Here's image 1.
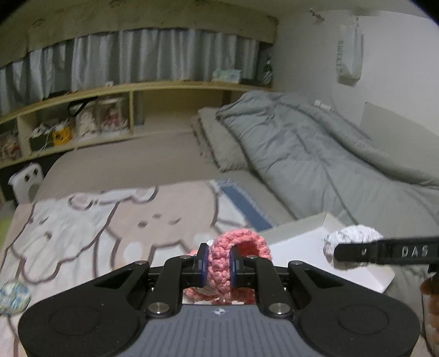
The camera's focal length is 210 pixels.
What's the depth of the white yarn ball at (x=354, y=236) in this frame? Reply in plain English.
Looks like 16.9 centimeters.
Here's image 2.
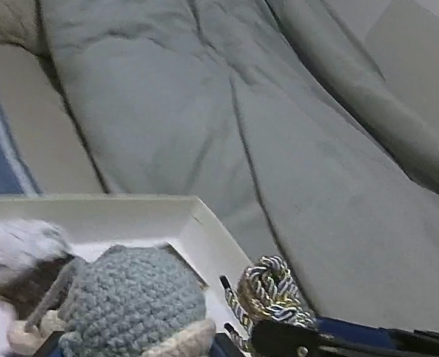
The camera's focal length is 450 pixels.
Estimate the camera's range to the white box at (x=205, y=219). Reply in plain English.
Somewhere near 42.0 centimeters.
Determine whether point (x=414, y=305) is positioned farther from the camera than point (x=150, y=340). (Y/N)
Y
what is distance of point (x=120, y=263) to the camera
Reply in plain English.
Roughly 13.8 centimeters.
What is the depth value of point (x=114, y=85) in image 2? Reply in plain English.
Roughly 50.7 centimeters from the viewpoint.
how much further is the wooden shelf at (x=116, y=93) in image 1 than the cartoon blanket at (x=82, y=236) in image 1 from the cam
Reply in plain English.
Roughly 46.9 centimeters.
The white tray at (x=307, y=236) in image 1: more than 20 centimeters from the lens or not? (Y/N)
Y
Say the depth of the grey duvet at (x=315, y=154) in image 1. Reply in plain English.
68.5 centimeters.
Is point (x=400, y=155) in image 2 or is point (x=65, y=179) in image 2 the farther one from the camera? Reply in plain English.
Point (x=400, y=155) in image 2 is the more distant one.
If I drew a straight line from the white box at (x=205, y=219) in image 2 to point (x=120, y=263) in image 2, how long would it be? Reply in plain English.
Roughly 28.3 centimeters in a straight line.
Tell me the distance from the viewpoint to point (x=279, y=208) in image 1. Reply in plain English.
Roughly 64.4 centimeters.
